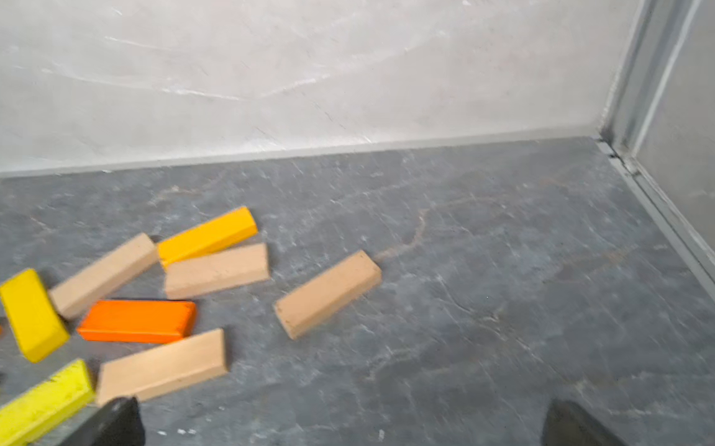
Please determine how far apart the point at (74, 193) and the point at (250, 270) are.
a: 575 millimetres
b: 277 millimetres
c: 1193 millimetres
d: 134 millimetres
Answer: b
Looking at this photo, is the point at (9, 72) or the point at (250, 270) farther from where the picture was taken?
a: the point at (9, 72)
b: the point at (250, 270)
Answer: a
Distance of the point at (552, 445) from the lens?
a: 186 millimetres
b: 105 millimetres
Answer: b
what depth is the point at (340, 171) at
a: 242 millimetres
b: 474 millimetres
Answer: b
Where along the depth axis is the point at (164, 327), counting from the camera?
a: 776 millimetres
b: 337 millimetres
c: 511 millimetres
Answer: b
